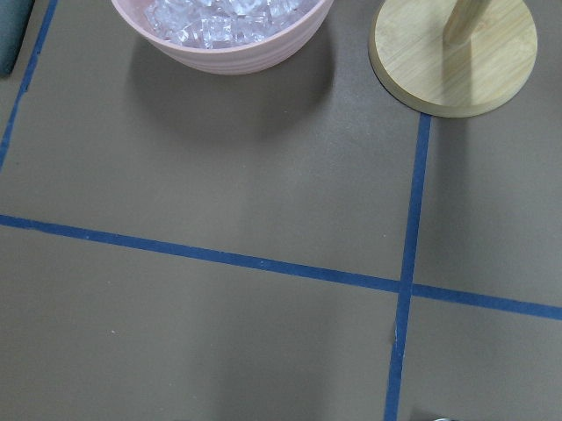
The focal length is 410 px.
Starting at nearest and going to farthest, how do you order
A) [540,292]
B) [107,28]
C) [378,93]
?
[540,292]
[378,93]
[107,28]

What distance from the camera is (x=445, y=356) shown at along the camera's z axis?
330 millimetres

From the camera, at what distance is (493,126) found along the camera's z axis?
366 millimetres

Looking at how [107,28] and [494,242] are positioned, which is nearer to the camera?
[494,242]

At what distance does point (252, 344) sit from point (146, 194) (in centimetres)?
16.8

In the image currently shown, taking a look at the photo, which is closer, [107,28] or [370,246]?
[370,246]

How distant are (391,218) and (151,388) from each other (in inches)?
9.91

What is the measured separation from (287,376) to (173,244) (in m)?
0.15

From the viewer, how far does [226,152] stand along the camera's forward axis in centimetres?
38.2

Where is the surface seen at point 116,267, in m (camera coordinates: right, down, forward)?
(-0.150, 0.053, 0.368)

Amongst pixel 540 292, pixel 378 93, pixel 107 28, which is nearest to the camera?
pixel 540 292

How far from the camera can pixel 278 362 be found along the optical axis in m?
0.34

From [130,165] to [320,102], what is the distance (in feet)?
0.62

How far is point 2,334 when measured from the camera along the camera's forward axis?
0.36 m

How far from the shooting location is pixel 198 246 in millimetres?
366

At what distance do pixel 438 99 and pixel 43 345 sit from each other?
0.41 m

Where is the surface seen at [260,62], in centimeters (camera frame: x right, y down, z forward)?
(-1.8, -12.2, 33.8)

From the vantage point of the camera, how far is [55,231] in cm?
37.9

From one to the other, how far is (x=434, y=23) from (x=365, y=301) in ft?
0.88

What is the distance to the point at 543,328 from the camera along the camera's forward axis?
329mm

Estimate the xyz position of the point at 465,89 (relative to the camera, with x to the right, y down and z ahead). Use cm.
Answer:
(16.6, -10.8, 36.7)

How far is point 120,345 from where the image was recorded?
35.3cm

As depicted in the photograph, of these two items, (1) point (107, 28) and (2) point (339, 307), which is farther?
(1) point (107, 28)
